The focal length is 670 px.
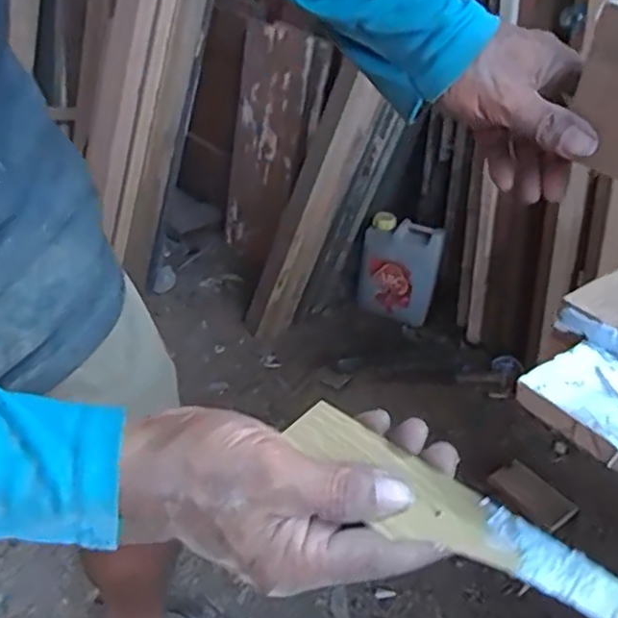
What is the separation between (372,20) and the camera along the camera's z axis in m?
0.42

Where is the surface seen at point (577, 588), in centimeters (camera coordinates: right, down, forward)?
(10.5, 10.9, 25.0)

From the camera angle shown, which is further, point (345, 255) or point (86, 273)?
point (345, 255)

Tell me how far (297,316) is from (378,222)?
1.098 feet

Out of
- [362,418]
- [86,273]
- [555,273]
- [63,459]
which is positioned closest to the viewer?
[63,459]

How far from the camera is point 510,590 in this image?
111.6 centimetres

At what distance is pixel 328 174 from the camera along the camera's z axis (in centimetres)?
169.0

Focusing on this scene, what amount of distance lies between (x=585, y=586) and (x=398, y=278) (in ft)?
5.08

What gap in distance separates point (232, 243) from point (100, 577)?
135.6 centimetres

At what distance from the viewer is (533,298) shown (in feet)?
5.36

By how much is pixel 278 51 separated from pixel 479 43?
1.53 metres

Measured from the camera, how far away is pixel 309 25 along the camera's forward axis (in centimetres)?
174.0

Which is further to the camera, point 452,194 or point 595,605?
point 452,194

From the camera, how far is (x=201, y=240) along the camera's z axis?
84.27 inches

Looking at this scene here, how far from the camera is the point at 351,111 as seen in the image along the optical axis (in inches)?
62.78

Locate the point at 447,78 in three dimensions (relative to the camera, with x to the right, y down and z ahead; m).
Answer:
(0.087, -0.144, 0.426)

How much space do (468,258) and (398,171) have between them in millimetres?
380

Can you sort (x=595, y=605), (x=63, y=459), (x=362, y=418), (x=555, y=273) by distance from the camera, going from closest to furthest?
(x=595, y=605) < (x=63, y=459) < (x=362, y=418) < (x=555, y=273)

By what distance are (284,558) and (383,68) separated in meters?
0.32

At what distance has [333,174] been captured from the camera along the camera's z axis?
1.67 meters

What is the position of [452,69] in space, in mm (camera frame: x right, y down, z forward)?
(89, -148, 423)

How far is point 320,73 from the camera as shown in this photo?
69.41 inches

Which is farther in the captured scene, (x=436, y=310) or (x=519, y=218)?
(x=436, y=310)
